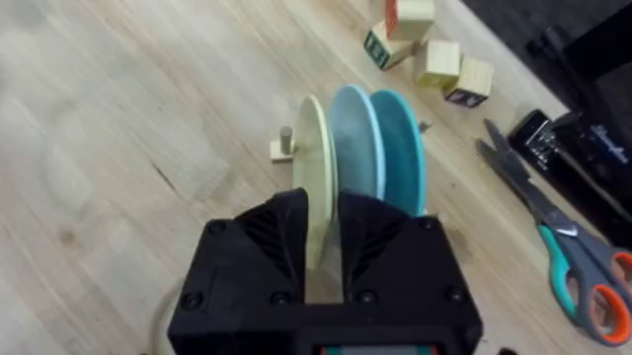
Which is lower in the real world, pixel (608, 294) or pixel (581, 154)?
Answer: pixel (608, 294)
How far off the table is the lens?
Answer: about 0.305 metres
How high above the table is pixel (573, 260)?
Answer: about 0.019 metres
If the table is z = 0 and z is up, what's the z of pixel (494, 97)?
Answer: about 0.000 metres
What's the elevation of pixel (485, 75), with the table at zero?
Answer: about 0.030 metres
